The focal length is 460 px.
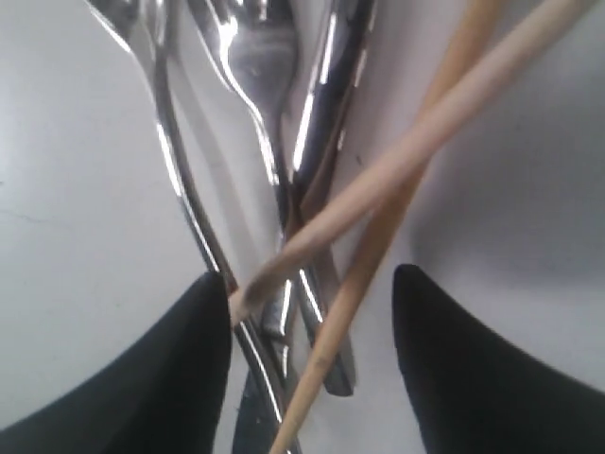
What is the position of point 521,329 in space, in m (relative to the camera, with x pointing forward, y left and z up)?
(0.148, -0.069, -0.039)

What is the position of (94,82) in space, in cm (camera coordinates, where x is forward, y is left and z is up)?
(13.8, 6.1, 3.6)

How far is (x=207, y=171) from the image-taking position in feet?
0.473

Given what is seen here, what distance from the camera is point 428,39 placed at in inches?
4.53

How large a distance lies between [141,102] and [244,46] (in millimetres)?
38

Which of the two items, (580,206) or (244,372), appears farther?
(244,372)

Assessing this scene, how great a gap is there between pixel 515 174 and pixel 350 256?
0.052 m

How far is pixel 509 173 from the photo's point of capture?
124 millimetres

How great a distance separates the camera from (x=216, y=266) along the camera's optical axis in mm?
154

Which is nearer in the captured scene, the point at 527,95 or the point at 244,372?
the point at 527,95

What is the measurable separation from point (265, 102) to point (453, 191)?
0.058 metres

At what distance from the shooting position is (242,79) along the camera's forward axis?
125 millimetres

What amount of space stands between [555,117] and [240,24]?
82mm

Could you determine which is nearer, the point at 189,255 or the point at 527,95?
the point at 527,95

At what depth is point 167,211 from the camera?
0.500ft

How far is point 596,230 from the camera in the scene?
125 millimetres

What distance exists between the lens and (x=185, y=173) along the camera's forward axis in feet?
0.472

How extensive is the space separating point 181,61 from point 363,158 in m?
0.057

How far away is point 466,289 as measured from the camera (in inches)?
5.75

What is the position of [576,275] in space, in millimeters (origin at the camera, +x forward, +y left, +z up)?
(133, -78, -20)
